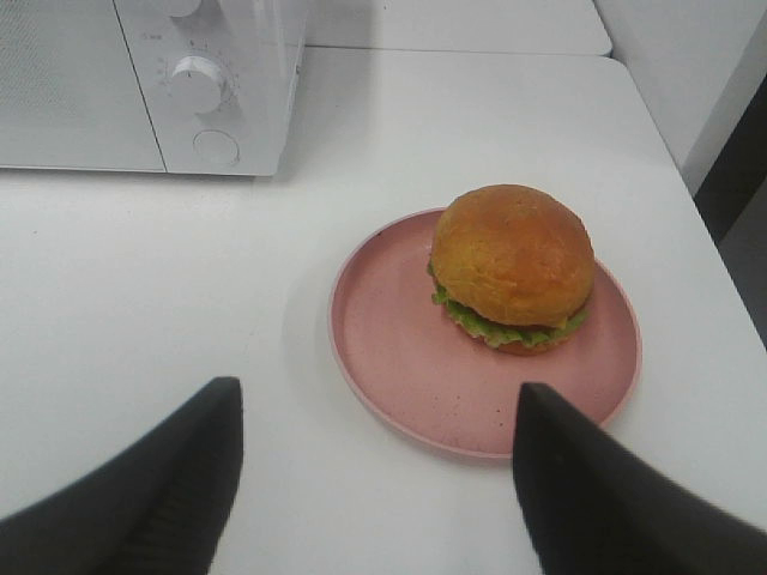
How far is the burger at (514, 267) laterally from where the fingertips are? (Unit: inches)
Right by 3.2 in.
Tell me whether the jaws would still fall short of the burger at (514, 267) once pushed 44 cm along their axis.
No.
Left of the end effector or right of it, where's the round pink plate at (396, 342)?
Right.
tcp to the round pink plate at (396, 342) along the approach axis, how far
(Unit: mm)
258 mm.
